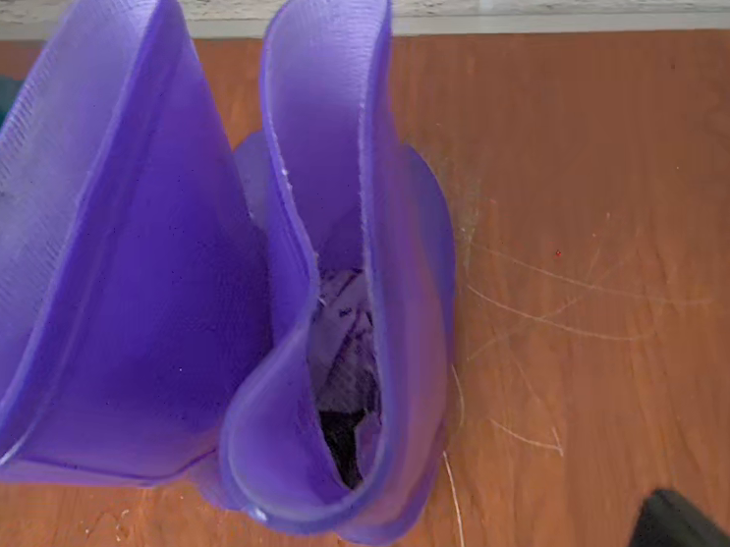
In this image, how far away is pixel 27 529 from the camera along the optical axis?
427 mm

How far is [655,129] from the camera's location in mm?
487

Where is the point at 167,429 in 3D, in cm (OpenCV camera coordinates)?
(-7.4, 5.2, 25.2)

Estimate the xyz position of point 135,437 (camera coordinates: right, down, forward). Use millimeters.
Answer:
(-80, 51, 234)

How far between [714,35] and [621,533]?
13.64 inches

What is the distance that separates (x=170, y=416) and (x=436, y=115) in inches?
12.96

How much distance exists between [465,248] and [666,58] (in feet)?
0.709

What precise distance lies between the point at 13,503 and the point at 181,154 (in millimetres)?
304

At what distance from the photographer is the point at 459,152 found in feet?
1.622

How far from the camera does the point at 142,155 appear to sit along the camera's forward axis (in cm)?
21.8

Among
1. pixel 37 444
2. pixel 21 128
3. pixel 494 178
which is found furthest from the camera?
pixel 494 178

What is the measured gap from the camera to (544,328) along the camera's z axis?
0.441 meters

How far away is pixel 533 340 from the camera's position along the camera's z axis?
439 millimetres

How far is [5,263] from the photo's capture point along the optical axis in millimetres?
206

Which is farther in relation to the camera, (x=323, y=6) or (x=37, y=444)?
(x=323, y=6)

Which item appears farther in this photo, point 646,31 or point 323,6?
point 646,31

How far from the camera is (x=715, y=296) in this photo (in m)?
0.440

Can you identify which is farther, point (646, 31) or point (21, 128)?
point (646, 31)

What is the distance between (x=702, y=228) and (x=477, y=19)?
9.17 inches

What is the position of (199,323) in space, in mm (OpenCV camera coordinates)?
(-66, 17, 262)

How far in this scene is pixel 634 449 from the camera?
412 mm

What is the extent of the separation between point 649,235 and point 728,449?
125 mm

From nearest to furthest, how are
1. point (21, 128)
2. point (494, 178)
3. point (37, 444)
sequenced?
1. point (37, 444)
2. point (21, 128)
3. point (494, 178)
